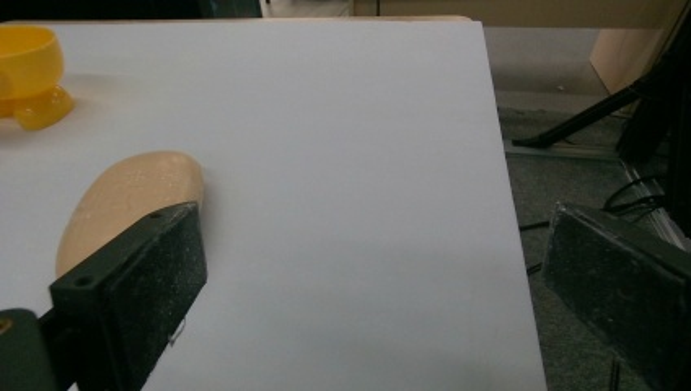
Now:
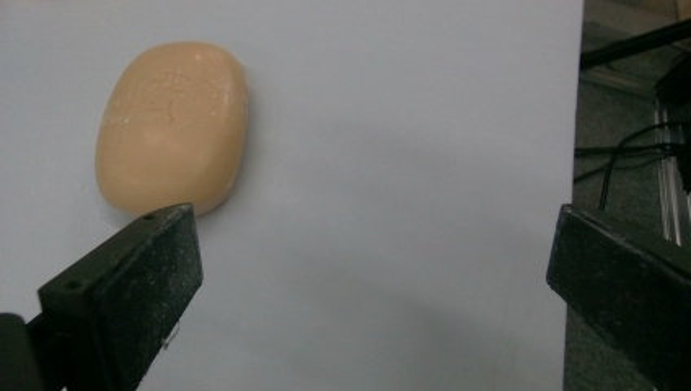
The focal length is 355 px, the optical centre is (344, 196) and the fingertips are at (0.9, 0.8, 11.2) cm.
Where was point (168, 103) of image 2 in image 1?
[127, 196]
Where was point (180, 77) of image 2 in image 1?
[140, 176]
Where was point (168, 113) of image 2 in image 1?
[126, 203]
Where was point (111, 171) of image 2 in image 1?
[69, 259]
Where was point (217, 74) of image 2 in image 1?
[174, 169]
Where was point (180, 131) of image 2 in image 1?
[134, 215]
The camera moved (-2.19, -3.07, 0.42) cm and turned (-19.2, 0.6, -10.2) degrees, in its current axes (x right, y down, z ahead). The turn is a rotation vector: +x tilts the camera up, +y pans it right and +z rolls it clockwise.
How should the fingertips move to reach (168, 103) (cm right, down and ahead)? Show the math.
Same point in image 1: (127, 196)
Lens distortion: small
Without the rotation = (127, 196) rotated by (19.2, -0.6, 10.2) degrees = (119, 29)
Disparity in y = 29 - 103 = -74 px
Pixels from centre = 29 - 196 = -167 px
Depth = (focal length * move down - pixels from centre * move ahead) / disparity = (355 * (-3.07) - (-167) * 0.42) / (-74) = (-1089.85 - (-70.14)) / (-74) = -1019.71 / (-74) = 13.8 cm
Right of the camera = (x - centre x) * depth / focal length = (168 - 344) * 13.8 / 355 = -6.8 cm
Down from the camera = (y - centre y) * depth / focal length = (103 - 196) * 13.8 / 355 = -3.6 cm
Offset = (right, down, depth) - fingertips = (-6.8, -3.6, 13.8) - (0.9, 0.8, 11.2) = (-7.7, -4.4, 2.6) cm
Would closing now pinch that exact spot? no
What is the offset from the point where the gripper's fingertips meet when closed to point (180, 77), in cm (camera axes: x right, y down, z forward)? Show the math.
Same point in image 1: (140, 176)
Lens distortion: small
Without the rotation = (140, 176) rotated by (19.2, -0.6, 10.2) degrees = (133, 8)
Disparity in y = 8 - 77 = -69 px
Pixels from centre = 8 - 196 = -188 px
Depth = (focal length * move down - pixels from centre * move ahead) / disparity = (355 * (-3.07) - (-188) * 0.42) / (-69) = (-1089.85 - (-78.96)) / (-69) = -1010.89 / (-69) = 14.7 cm
Right of the camera = (x - centre x) * depth / focal length = (180 - 344) * 14.7 / 355 = -6.8 cm
Down from the camera = (y - centre y) * depth / focal length = (77 - 196) * 14.7 / 355 = -4.9 cm
Offset = (right, down, depth) - fingertips = (-6.8, -4.9, 14.7) - (0.9, 0.8, 11.2) = (-7.7, -5.7, 3.5) cm
Would closing now pinch that exact spot? no
